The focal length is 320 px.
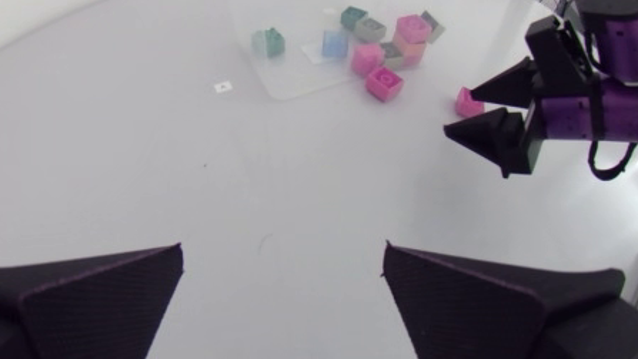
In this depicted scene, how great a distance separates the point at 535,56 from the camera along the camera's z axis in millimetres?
193

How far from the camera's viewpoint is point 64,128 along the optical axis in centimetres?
29.2

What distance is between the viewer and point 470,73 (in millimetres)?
420

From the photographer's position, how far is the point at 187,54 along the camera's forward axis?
37.3 cm

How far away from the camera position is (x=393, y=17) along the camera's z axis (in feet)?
1.02

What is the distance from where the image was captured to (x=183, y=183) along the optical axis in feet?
0.91

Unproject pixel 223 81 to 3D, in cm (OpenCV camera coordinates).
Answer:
(-10.9, -11.4, 35.1)

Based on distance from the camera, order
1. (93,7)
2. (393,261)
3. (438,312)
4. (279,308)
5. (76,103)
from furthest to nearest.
(93,7) → (76,103) → (279,308) → (393,261) → (438,312)

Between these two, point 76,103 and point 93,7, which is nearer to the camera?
point 76,103

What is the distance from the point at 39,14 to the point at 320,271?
66.9cm

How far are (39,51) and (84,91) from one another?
208 mm

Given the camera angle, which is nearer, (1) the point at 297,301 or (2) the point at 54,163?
(1) the point at 297,301

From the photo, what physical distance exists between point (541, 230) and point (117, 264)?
37.7cm

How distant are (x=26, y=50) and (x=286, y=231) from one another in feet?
1.88

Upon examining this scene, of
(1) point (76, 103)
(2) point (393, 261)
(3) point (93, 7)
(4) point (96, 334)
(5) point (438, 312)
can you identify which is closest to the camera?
(4) point (96, 334)

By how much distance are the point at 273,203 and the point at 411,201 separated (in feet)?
0.42

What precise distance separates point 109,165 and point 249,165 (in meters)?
0.15

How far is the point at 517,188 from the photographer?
0.32 meters

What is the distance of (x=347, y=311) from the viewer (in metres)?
0.24

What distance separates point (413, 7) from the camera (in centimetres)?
31.1

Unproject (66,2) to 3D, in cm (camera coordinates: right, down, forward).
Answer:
(-47.0, -34.0, 40.4)

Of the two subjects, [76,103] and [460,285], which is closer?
[460,285]

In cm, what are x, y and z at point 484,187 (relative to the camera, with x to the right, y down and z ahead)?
(17.8, 0.9, 31.5)
